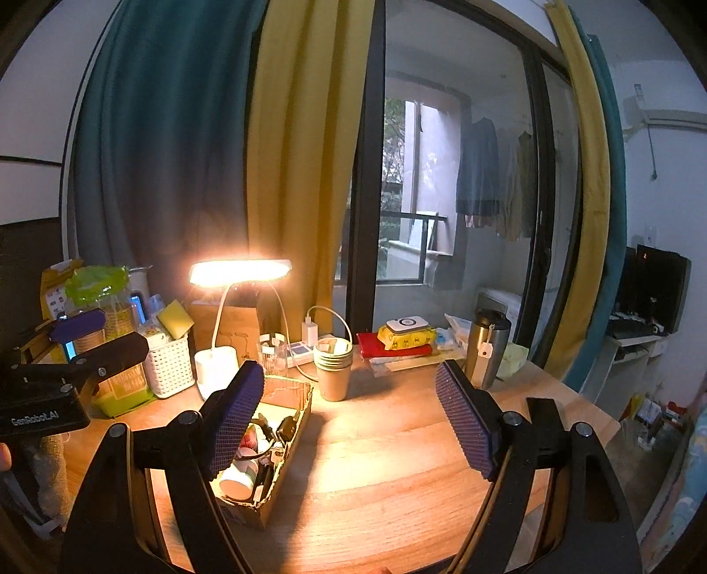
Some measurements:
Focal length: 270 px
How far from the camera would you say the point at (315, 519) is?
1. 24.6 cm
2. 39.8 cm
1.
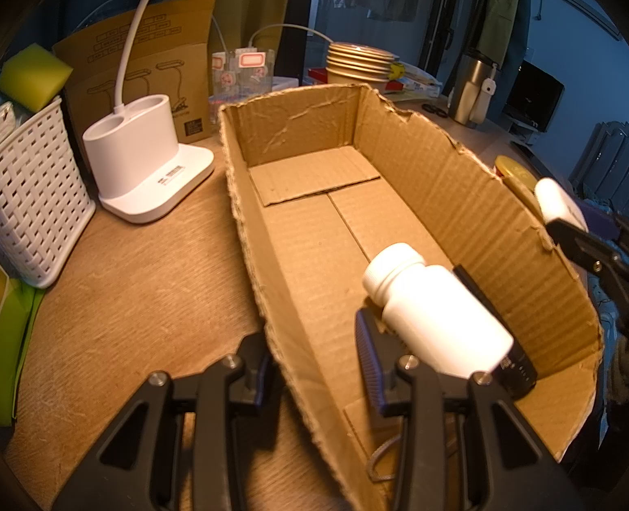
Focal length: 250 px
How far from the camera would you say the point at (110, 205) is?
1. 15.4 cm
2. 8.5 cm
1.
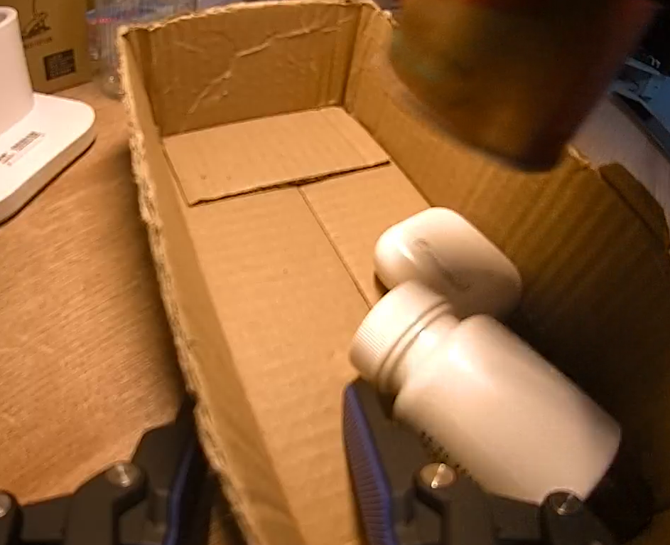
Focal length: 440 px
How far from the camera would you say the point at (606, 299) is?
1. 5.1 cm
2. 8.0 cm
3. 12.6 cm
3.
